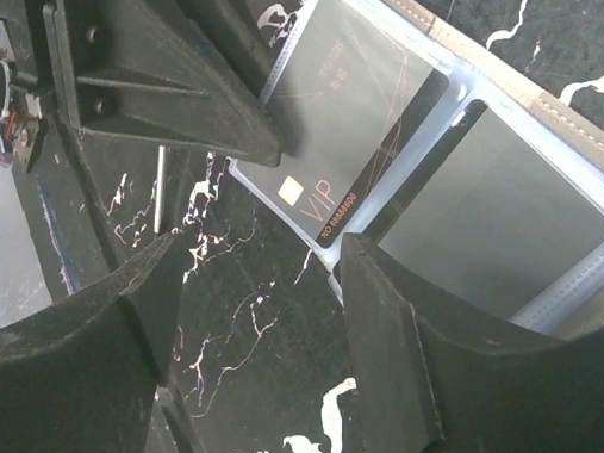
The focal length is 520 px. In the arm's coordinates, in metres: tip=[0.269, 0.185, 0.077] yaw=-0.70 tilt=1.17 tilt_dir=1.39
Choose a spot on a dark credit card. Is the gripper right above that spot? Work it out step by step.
Dark credit card: pixel (356, 94)
Spot straight below the gripper: (395, 233)
Error right in the picture ≈ -0.001 m
Error up in the picture ≈ 0.049 m
Picture right, in the arm's axes = (cos(yaw), sin(yaw)) = (cos(-0.70), sin(-0.70)) = (0.765, -0.644)
Picture up, in the arm's axes = (-sin(yaw), cos(yaw)) = (0.644, 0.765)
Move = error right · picture right + error up · picture up = -0.001 · (0.765, -0.644) + 0.049 · (0.644, 0.765) = (0.031, 0.038) m
Target = tip + move = (0.269, 0.185) + (0.031, 0.038) = (0.300, 0.223) m
Distance to move = √(0.031² + 0.038²) = 0.049 m
Lined up (within 0.02 m)? 0.049 ≥ 0.02, so no
